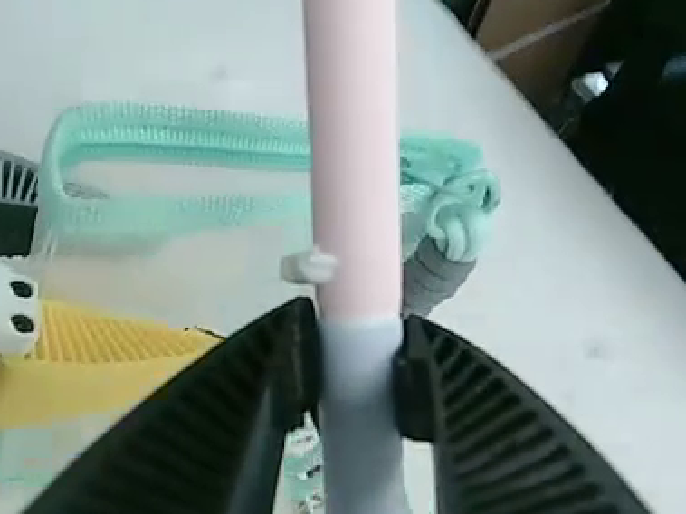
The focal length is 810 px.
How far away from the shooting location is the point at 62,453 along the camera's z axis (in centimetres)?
35.5

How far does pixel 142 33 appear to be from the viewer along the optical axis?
49.4 centimetres

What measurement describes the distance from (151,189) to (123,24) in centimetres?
11.9

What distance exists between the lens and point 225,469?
9.6 cm

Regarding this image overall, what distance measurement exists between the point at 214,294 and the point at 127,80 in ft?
0.477

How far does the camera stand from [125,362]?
0.220 m

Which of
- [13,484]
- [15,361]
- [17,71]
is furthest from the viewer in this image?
[17,71]

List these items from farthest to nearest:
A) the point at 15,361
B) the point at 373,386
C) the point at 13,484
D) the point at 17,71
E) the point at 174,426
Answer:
the point at 17,71 → the point at 13,484 → the point at 15,361 → the point at 373,386 → the point at 174,426

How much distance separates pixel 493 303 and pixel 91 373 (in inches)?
11.52

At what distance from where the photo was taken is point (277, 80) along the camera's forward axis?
1.679ft

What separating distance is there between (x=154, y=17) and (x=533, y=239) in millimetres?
273

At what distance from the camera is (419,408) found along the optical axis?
12.4 centimetres

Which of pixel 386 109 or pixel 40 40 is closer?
pixel 386 109

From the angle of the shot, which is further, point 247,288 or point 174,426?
point 247,288

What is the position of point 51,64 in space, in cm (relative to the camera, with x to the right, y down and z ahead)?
(-16.2, -10.8, 46.0)

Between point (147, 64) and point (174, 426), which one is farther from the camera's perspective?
point (147, 64)

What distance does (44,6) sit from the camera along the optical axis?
48.0 centimetres

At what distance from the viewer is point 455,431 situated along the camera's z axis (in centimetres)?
10.3

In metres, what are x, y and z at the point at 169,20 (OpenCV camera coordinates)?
(-0.108, -0.147, 0.507)

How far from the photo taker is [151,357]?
22.7 cm

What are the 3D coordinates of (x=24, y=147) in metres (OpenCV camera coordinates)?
(-0.163, -0.057, 0.427)

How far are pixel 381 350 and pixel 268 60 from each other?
415mm

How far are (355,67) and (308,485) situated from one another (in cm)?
28.2
